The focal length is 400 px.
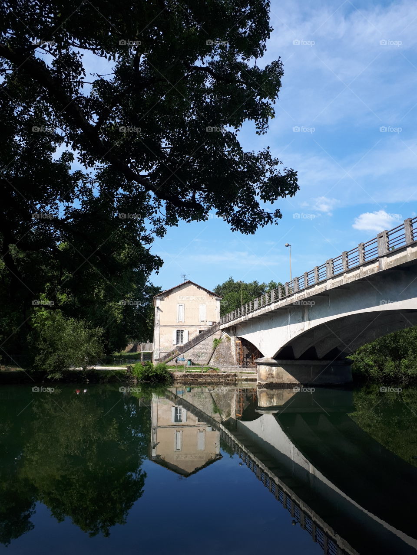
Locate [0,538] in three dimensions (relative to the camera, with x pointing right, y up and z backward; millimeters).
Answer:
(-3184, -3994, -6039)

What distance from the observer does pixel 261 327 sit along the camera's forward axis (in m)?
29.2

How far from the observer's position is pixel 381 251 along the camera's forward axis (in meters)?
13.8

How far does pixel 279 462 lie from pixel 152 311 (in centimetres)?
4145

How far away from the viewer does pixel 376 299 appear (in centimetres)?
1508

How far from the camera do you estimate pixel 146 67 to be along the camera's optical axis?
297 inches

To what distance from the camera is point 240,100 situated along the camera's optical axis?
812 cm

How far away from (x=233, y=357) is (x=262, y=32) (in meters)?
31.9

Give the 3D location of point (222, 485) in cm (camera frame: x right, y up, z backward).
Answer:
(30, -456, -862)

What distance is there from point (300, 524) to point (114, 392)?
20.3 m

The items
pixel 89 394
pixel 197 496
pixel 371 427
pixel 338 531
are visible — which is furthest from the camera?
pixel 89 394

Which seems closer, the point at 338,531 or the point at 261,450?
the point at 338,531

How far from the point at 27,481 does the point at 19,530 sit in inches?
95.1

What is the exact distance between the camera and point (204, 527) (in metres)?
6.48

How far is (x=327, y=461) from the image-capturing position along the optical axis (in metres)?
10.6

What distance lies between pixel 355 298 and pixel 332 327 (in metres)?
4.43

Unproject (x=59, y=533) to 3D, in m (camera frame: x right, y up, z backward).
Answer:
(-2.35, -4.05, -6.25)

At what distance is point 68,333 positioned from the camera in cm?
2906

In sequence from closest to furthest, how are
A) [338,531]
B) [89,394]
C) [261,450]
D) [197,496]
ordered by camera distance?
[338,531] < [197,496] < [261,450] < [89,394]

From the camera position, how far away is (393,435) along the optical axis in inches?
528

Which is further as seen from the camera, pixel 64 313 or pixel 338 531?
pixel 64 313

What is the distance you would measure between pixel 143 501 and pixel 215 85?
8.50 m

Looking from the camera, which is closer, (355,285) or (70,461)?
(70,461)
